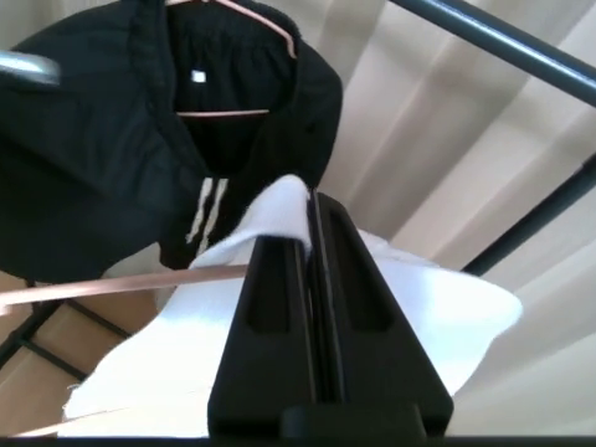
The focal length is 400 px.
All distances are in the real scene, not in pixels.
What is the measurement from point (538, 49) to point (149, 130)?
367 millimetres

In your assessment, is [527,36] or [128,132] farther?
[128,132]

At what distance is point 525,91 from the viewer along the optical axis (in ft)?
1.841

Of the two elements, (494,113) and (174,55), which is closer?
(174,55)

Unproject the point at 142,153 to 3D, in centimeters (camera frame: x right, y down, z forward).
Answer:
(-17.8, -8.0, 44.9)

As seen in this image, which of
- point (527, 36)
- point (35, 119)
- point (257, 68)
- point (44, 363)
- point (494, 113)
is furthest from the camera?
point (44, 363)

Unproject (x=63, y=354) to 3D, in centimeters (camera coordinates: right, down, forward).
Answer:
(-70.4, 39.3, 116.5)

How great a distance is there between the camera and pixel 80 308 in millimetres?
1254

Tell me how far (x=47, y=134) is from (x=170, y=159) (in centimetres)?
12.9

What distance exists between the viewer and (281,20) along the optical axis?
45.3cm

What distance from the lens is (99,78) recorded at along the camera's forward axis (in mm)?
384

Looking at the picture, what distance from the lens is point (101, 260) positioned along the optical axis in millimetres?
583

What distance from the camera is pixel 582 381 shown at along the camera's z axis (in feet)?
2.876

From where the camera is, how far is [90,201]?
486mm

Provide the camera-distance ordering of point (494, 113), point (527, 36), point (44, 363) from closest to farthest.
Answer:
point (527, 36)
point (494, 113)
point (44, 363)

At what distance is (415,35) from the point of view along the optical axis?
58.3 cm

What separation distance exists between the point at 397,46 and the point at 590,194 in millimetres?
361

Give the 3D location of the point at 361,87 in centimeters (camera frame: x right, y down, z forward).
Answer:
(10.0, -21.7, 65.3)

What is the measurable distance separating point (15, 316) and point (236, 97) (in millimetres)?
1126

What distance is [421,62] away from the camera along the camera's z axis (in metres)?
0.614

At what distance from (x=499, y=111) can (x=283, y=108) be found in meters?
0.312

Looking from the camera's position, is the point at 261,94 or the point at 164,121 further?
the point at 261,94

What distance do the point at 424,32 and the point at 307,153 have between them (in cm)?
23.3
